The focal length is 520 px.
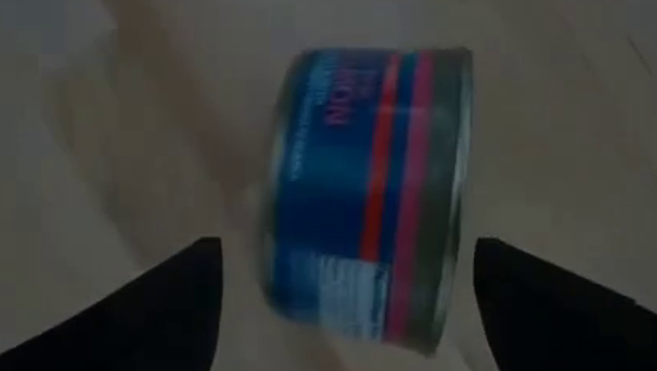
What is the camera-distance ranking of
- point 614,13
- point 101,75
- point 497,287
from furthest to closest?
point 101,75, point 614,13, point 497,287

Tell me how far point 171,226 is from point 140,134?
4.0 centimetres

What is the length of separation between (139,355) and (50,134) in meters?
0.18

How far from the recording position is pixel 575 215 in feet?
0.64

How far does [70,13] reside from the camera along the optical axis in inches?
7.98

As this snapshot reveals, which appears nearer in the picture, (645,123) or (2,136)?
(645,123)

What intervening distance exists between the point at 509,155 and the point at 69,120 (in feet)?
0.58

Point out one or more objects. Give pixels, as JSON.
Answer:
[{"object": "tin", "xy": [368, 201]}]

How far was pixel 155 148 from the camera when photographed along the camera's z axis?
0.680ft

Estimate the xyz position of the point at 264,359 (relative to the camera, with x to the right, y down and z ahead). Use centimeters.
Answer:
(-2.7, 7.2, 21.5)

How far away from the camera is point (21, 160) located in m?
0.21

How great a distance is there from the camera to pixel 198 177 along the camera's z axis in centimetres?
20.7

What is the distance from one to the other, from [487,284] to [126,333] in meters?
0.07

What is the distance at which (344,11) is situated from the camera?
7.60 inches

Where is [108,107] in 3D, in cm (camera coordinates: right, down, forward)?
(-9.1, -3.2, 20.7)

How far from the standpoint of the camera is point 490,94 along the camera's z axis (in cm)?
19.3

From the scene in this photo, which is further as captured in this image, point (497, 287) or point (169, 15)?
point (169, 15)

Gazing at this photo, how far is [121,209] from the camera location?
0.697 ft
